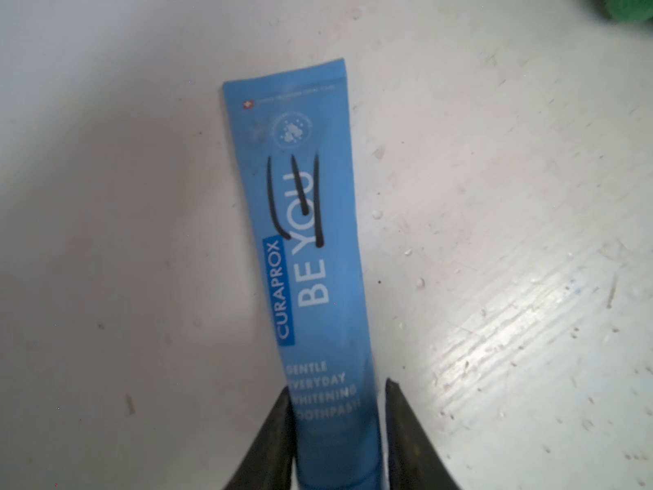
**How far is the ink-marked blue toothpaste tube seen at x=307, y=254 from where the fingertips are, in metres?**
0.048m

